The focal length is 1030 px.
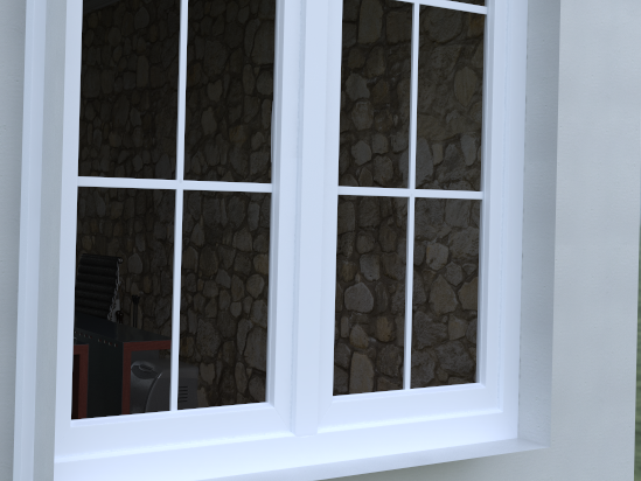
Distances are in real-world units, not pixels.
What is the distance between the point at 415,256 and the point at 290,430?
6.54ft

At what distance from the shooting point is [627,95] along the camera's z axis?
11.8 feet

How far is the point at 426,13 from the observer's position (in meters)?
4.51

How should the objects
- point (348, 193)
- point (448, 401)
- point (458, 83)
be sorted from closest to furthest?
point (348, 193), point (448, 401), point (458, 83)

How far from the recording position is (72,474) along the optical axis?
235 cm

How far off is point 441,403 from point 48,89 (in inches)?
57.1

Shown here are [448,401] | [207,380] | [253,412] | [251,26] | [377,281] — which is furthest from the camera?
[207,380]

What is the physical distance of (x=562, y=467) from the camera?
3.47m

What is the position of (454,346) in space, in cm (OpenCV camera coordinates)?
(56, 44, 438)

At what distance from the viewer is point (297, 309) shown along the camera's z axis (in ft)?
8.82

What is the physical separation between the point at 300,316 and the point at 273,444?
13.0 inches

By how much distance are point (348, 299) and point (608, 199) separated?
171 cm

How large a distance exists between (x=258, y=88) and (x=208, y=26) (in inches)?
28.5

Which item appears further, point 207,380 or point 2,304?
point 207,380

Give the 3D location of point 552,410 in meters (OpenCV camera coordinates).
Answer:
(0.75, 0.55, 3.44)

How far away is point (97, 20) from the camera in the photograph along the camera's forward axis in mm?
7558

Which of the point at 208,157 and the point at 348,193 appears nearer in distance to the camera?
the point at 348,193

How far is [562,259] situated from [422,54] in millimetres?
1454

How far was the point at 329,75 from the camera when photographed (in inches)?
107

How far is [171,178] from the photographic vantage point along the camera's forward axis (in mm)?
6552

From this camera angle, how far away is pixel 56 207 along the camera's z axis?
2.19 meters

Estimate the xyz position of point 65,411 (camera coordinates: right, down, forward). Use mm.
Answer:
(-581, 391, 2349)
